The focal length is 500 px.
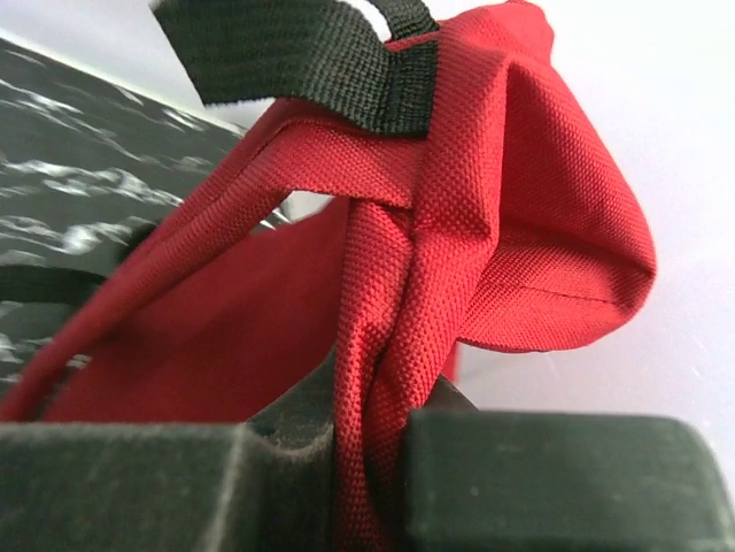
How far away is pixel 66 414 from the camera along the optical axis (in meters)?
0.29

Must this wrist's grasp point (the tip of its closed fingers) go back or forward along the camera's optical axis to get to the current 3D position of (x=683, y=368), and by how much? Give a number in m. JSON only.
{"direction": "forward", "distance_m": 0.211}

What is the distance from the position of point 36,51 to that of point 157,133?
113 millimetres

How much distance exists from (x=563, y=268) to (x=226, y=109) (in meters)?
0.57

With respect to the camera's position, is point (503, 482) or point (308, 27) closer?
point (503, 482)

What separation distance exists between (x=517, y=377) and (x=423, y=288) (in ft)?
1.29

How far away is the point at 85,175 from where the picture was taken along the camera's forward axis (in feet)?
1.45

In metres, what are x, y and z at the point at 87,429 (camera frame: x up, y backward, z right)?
(-0.011, -0.036, -0.019)

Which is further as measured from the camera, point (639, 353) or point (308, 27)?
point (639, 353)

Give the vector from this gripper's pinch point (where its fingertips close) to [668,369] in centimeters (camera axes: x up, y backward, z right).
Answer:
(-5.4, -21.7, 22.9)

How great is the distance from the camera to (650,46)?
1.309 ft

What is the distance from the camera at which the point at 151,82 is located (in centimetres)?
54.5

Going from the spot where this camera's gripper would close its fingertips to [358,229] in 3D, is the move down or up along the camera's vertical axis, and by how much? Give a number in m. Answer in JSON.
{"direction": "up", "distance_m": 0.027}

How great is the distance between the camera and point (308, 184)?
3.42 inches

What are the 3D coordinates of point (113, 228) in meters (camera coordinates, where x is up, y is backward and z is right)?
(0.040, -0.440, -0.214)

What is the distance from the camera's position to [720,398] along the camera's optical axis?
343 mm

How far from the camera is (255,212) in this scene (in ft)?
0.32

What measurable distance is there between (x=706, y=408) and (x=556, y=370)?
0.12 metres

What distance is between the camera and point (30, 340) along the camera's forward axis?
35.9 cm

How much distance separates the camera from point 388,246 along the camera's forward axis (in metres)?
0.08

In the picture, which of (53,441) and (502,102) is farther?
(502,102)

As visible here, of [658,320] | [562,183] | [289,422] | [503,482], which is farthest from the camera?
[658,320]

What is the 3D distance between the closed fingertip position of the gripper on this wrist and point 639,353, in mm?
317

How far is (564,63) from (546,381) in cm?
29.1

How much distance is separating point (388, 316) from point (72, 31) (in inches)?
21.80

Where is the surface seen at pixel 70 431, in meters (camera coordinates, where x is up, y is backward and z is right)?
(-0.011, -0.036, -0.020)

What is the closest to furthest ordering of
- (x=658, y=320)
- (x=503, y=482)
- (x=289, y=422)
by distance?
(x=503, y=482)
(x=289, y=422)
(x=658, y=320)
